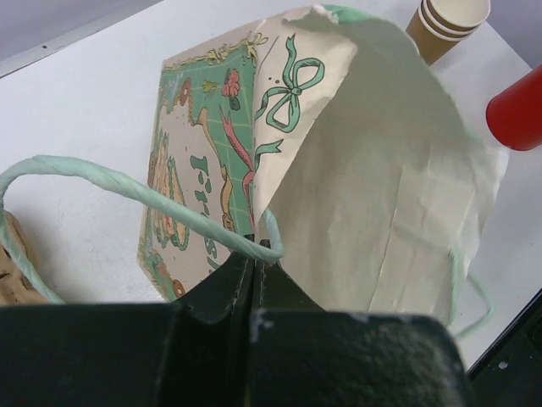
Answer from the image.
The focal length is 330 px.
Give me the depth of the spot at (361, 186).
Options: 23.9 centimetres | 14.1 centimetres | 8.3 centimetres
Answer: 23.9 centimetres
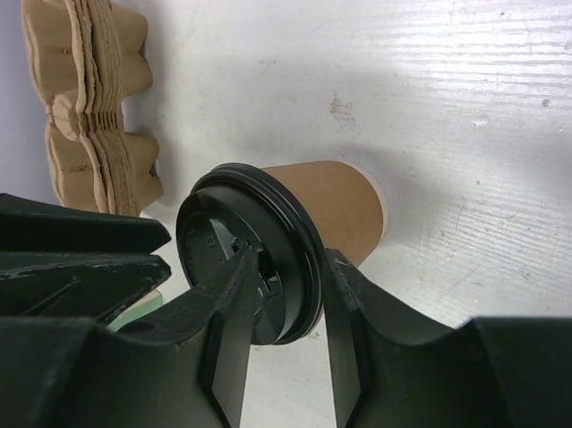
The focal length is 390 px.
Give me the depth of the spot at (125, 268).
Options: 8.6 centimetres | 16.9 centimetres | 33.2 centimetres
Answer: 16.9 centimetres
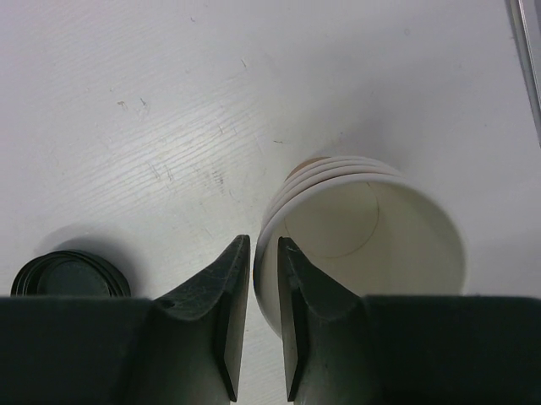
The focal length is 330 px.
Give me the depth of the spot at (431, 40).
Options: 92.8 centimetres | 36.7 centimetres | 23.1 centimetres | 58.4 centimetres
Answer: 23.1 centimetres
